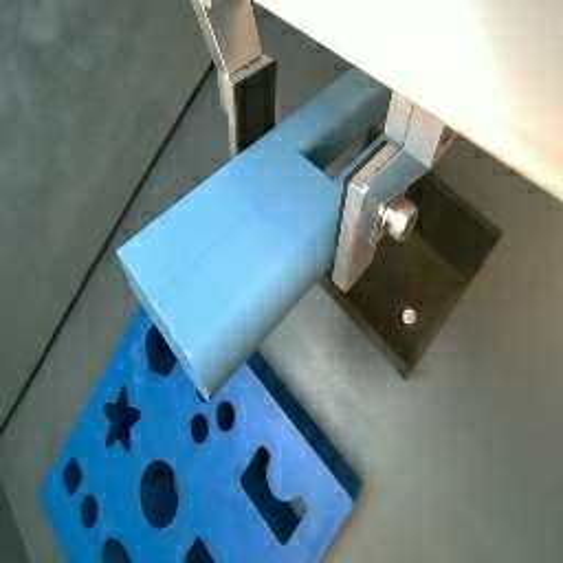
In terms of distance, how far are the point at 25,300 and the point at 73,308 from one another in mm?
52

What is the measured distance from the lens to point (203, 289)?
0.393 ft

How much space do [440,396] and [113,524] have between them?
0.301 m

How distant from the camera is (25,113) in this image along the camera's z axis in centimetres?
36.1

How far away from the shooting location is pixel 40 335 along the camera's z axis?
0.429 m

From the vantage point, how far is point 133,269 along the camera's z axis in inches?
4.73

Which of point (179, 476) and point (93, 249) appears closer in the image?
point (179, 476)

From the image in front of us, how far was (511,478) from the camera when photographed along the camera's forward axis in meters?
0.254

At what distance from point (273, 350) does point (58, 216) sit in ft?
0.920

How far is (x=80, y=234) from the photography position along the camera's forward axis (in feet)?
1.345

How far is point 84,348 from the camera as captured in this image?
1.379ft

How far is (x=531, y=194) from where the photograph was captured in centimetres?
27.4

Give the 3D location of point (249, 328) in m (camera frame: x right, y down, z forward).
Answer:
(-0.009, 0.012, 0.121)

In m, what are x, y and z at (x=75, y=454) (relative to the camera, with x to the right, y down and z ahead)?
(-0.198, 0.127, 0.340)

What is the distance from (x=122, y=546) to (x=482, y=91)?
15.48 inches

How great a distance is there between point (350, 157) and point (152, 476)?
0.967ft

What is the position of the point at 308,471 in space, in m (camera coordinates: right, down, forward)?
(0.026, 0.106, 0.258)

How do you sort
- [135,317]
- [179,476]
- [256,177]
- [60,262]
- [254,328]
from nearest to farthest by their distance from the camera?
[254,328] < [256,177] < [179,476] < [135,317] < [60,262]

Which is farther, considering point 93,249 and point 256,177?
point 93,249

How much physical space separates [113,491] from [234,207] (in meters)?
0.281

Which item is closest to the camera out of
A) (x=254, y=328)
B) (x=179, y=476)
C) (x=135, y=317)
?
(x=254, y=328)

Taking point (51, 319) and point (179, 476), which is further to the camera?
point (51, 319)

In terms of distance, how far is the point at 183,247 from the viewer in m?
0.127
